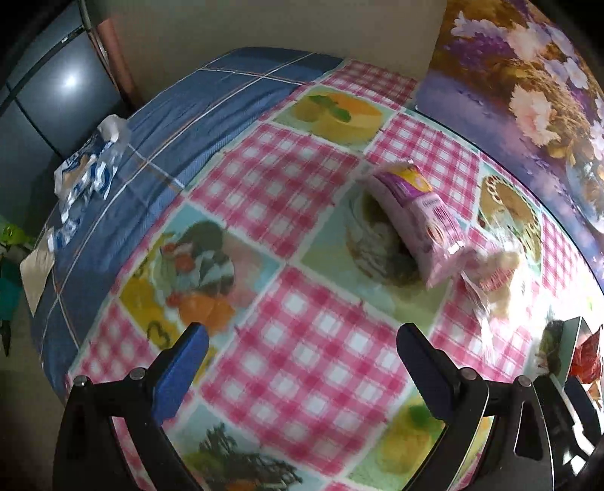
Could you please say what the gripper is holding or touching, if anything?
The gripper's jaws are open and it is not holding anything.
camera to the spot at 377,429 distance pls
12.7 cm.
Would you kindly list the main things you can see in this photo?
Table with checked covering, pink packet, clear plastic packaging, floral picture, blue fabric, gripper
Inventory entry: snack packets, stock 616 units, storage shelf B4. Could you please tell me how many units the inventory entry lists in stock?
616 units
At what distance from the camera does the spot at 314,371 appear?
14.6 cm.
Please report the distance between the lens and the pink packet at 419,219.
14.5 cm.
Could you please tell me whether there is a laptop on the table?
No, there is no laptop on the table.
